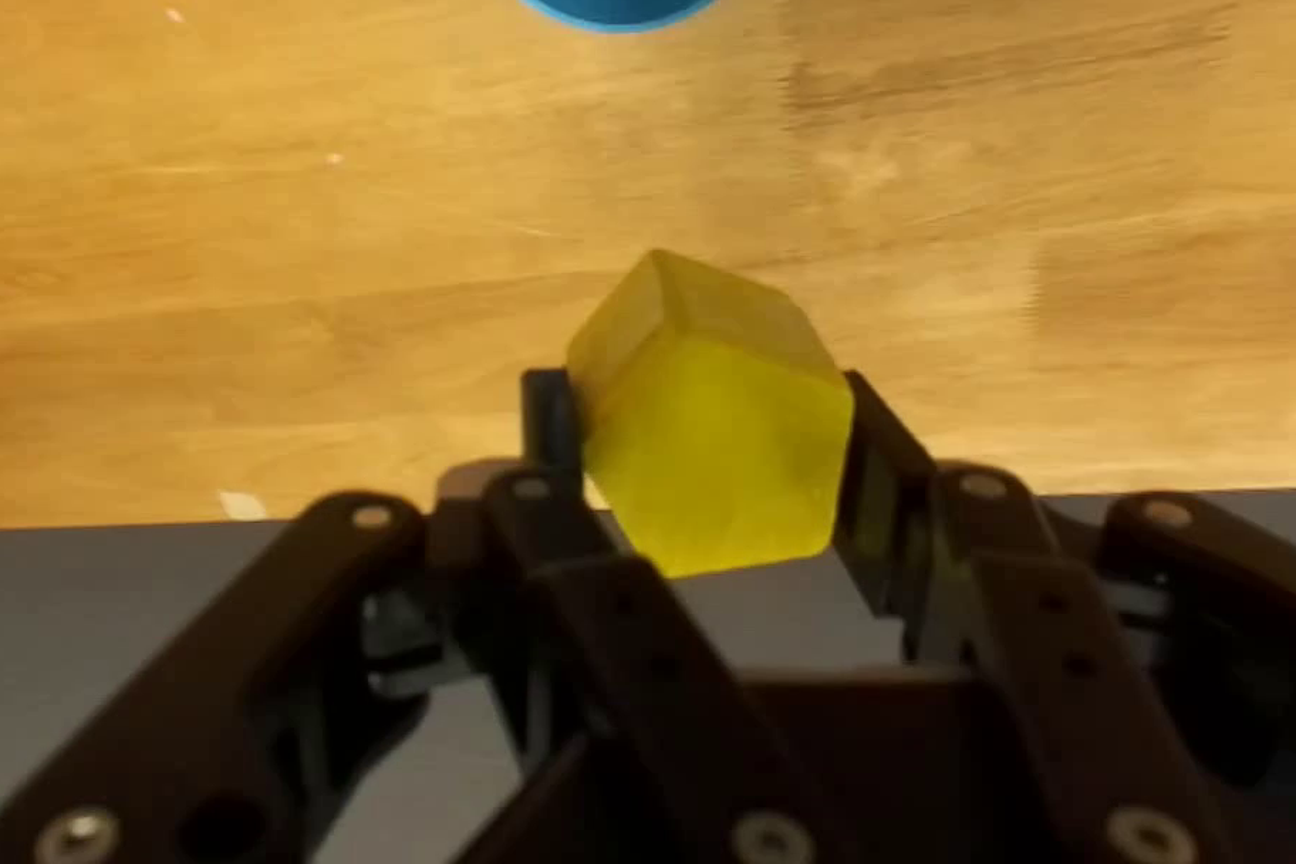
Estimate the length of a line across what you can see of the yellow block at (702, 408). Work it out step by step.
Actual size ≈ 3.8 cm
Opposite edges: (581, 428), (849, 385)
Size in the image = √((849 − 581)² + (428 − 385)²) = 271 px
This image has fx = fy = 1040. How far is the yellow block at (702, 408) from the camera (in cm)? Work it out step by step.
Depth = focal length × actual size / size in the image = 1040 × 3.8 / 271 = 14.6 cm
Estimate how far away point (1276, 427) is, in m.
0.430
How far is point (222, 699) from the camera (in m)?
0.089
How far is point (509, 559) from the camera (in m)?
0.112
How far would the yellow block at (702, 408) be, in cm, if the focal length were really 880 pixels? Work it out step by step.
Depth = focal length × actual size / size in the image = 880 × 3.8 / 271 = 12.3 cm
